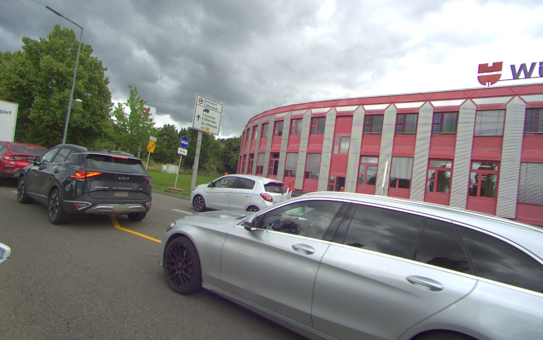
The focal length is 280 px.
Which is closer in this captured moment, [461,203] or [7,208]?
[7,208]

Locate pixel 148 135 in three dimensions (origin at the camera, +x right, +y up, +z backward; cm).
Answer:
(-887, 285, -1985)

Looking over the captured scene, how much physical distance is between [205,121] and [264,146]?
39.0ft

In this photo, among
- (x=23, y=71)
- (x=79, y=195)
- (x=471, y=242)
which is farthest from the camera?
(x=23, y=71)

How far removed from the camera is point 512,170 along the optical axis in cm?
1480

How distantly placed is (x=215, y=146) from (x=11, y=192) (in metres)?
65.9

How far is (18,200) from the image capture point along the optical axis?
24.6 ft

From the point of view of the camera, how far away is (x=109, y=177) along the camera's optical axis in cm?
569

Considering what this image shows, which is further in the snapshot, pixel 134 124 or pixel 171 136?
pixel 171 136

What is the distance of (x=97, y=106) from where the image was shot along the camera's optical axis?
26.2m

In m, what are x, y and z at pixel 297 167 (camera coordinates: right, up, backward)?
(2.01, 0.80, -22.69)

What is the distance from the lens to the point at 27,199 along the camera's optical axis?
23.6 ft

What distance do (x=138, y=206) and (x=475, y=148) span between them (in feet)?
58.0

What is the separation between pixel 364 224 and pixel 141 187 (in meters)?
5.24

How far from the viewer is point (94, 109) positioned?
26.6m

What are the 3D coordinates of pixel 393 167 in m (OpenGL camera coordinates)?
(7.94, 0.65, -18.34)

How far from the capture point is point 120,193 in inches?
232

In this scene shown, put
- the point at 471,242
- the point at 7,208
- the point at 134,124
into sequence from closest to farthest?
the point at 471,242, the point at 7,208, the point at 134,124

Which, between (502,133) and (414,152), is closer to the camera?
(502,133)

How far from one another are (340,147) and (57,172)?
1777cm

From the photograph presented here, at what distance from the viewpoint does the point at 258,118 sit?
93.9ft

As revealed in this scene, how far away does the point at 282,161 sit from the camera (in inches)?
941

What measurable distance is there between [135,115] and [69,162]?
14505 mm
